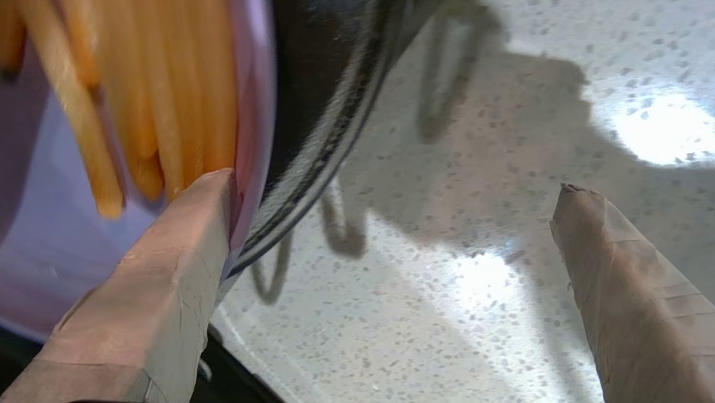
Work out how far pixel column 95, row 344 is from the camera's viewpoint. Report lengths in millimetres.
Estimated at 75 millimetres.
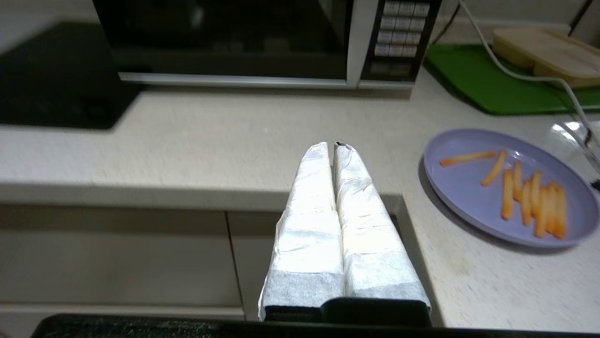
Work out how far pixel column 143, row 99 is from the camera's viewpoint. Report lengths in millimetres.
Estimated at 485 millimetres.
